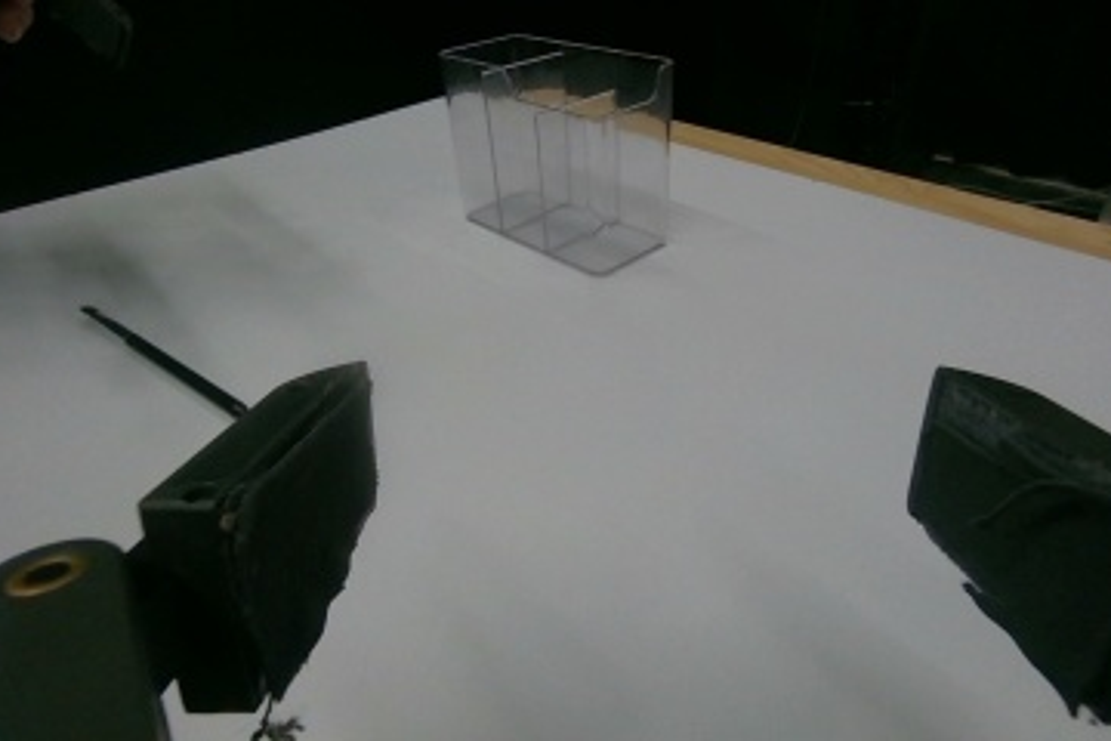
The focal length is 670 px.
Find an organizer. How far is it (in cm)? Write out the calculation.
Location: (520, 131)
Opposite edges: (549, 255), (558, 43)
Size in the image = sqrt((558 - 549)^2 + (255 - 43)^2) = 212 px
True size ≈ 12.1 cm
Distance from the camera = focal length * true size / size in the image = 670 * 12.1 / 212 = 38.2 cm
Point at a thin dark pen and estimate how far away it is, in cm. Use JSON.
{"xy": [152, 353], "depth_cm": 32.7}
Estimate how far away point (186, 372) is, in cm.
31.3
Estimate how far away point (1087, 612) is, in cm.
6.8
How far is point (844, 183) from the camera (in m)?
0.501
